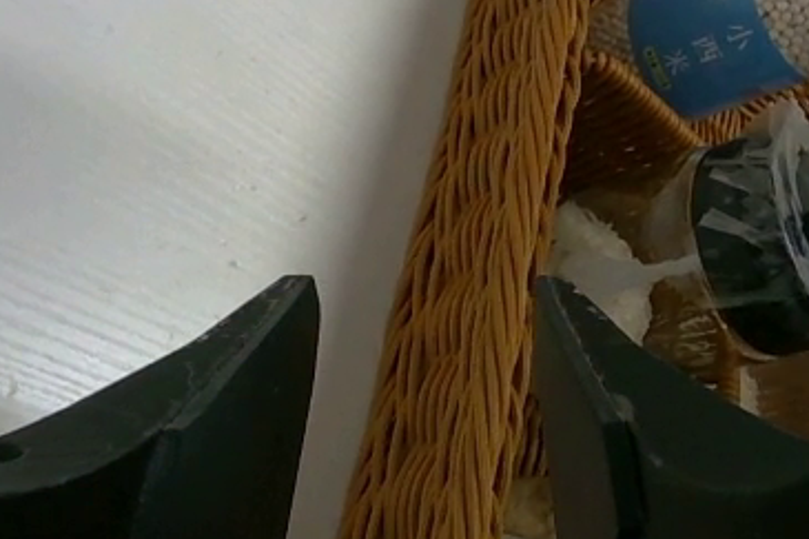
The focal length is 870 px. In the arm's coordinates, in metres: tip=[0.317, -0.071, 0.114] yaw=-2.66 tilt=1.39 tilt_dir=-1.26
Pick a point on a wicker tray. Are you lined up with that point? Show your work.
Wicker tray: at (546, 114)
Spot straight below the gripper: (157, 391)
Gap right in the image ≈ 0.076 m
Gap up in the image ≈ 0.081 m
Image right, in the arm's axes = (cos(yaw), sin(yaw)) = (cos(-2.66), sin(-2.66)) = (-0.886, -0.463)
Image up, in the arm's axes = (-sin(yaw), cos(yaw)) = (0.463, -0.886)
Move = gap right × image right + gap up × image up = 0.076 × (-0.886, -0.463) + 0.081 × (0.463, -0.886) = (-0.030, -0.107) m
Target = tip + move = (0.317, -0.071) + (-0.030, -0.107) = (0.287, -0.178) m
Length of the move = √((-0.030)² + (-0.107)²) = 0.111 m
Lined up (within 0.02 m)? 0.111 ≥ 0.02, so no
